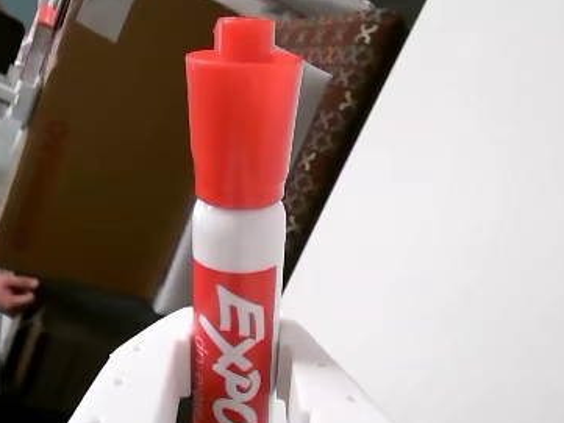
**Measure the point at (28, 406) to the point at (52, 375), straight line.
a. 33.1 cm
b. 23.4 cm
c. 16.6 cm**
c

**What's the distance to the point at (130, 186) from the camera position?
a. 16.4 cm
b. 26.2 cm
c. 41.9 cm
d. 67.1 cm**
d

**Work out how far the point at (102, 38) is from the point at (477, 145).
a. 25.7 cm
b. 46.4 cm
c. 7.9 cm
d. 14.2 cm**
b

